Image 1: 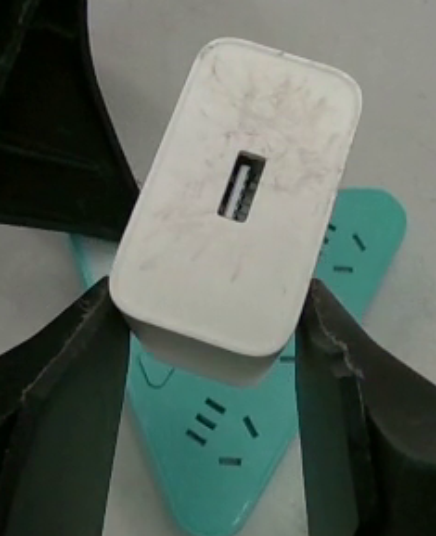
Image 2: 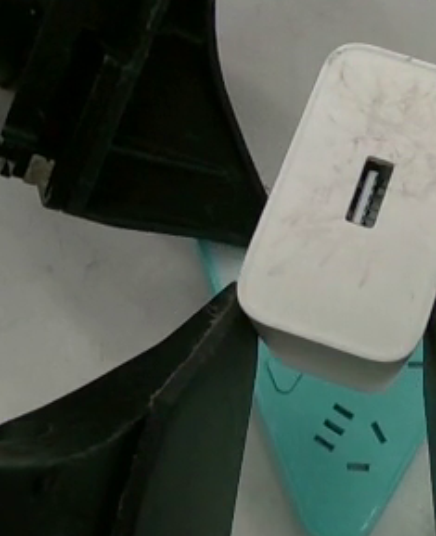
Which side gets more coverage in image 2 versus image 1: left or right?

Left

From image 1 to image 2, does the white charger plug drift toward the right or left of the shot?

Right

